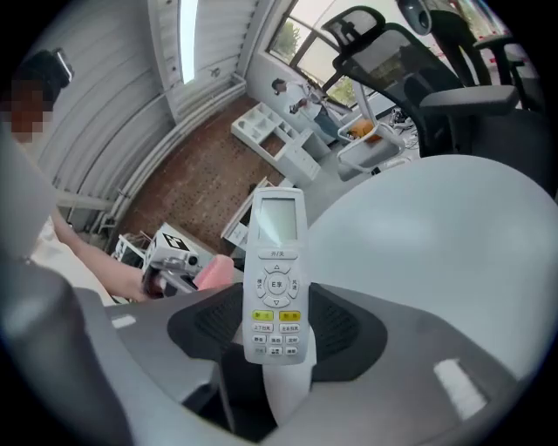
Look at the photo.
Input: I'd like the distance from the camera to the surface at 384,251. In centimetres, please. Roughly is fine.
Output: About 16 centimeters
Input: Find the distance between the white remote control near 275,273 and the camera. In centimetres, please. Roughly is fine.
Output: About 8 centimeters
Input: is the surface at 370,235 behind the surface at 307,287 depth-wise
Output: Yes
Input: Now find how far the white remote control near 275,273 is from the surface at 231,299. In centimetres, please. Roughly is fine.
Output: About 3 centimeters
